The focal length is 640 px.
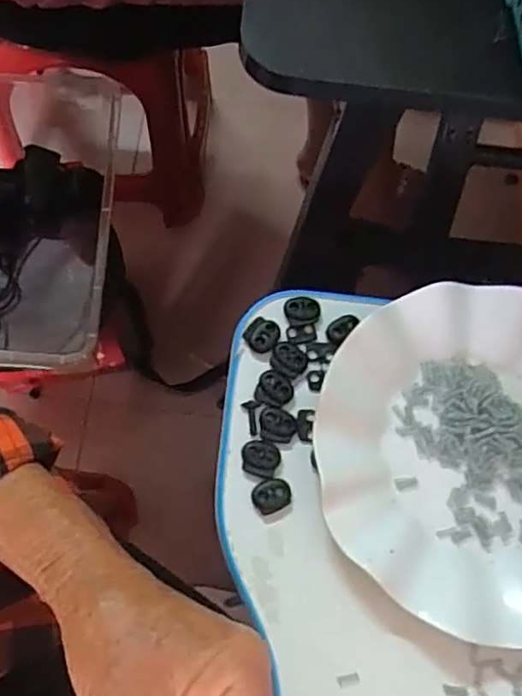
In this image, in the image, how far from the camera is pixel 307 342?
1.279 ft

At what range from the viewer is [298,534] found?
361 millimetres

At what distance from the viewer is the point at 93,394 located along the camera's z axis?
3.361 feet

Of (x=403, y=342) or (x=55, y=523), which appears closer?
(x=55, y=523)

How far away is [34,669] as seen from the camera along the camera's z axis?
0.477m

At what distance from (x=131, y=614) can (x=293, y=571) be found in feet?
0.376

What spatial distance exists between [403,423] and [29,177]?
51.1cm

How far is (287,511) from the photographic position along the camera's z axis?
0.363 meters

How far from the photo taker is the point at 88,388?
102.3 centimetres

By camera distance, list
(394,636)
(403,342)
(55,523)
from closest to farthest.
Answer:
(55,523), (394,636), (403,342)

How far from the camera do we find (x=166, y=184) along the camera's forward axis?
982 mm

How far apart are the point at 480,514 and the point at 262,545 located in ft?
0.390

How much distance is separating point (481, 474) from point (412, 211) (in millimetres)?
263

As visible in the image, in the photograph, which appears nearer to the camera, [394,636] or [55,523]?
[55,523]

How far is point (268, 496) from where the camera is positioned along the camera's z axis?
0.359m

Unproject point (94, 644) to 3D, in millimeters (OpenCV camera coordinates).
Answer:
(-68, 116, 259)

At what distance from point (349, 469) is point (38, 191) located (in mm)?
493

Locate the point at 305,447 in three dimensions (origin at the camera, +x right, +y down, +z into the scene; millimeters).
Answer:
(23, 54, 375)

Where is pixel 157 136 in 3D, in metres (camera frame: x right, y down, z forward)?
(-0.152, -0.306, 0.884)

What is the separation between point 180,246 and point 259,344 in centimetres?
78.8

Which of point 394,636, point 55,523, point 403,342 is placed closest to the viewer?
point 55,523

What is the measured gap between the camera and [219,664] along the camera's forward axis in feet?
0.841
